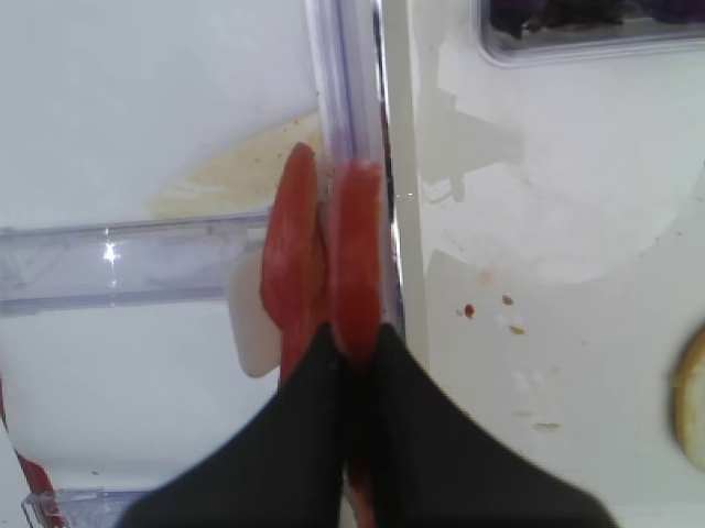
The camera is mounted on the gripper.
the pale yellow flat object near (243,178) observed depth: 20.2 centimetres
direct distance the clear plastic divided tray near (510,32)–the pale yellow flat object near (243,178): 10.5 centimetres
